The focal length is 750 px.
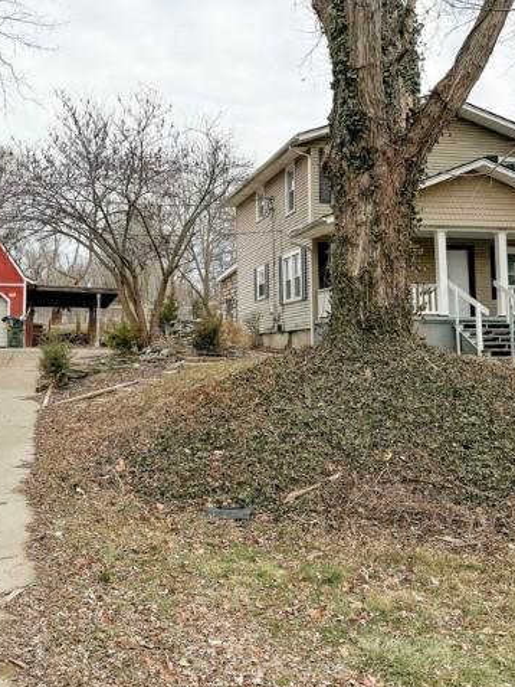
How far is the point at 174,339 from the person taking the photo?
19.0 meters

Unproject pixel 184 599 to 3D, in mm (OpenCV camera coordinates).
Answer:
(-384, 1328, 4066)

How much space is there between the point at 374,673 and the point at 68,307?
29614 millimetres

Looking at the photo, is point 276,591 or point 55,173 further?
point 55,173

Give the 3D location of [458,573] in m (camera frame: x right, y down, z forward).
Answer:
(1.16, 1.32, 4.54)

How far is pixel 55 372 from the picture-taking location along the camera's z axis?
12.4 metres

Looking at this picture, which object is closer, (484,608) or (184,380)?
(484,608)

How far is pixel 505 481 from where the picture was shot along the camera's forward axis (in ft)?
18.2

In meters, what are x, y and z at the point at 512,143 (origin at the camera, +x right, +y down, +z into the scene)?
(6.45, -5.06, 18.70)

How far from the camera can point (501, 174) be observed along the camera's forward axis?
15.6 meters

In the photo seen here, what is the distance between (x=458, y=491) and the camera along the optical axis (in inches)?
215

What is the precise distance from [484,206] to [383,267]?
996 centimetres

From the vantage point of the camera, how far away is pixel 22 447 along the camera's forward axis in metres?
8.28

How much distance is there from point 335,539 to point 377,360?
6.80 feet

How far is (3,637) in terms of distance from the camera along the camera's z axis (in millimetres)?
3635

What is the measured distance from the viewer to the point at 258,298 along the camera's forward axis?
23011 mm

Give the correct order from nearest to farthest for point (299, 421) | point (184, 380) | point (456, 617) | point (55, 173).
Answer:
point (456, 617) → point (299, 421) → point (184, 380) → point (55, 173)

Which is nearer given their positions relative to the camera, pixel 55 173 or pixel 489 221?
pixel 489 221

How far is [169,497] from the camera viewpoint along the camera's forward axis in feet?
19.4

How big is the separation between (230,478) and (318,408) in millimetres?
963

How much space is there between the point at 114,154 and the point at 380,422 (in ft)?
52.7

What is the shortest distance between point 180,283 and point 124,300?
1919cm

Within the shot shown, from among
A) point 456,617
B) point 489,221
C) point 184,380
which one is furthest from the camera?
point 489,221
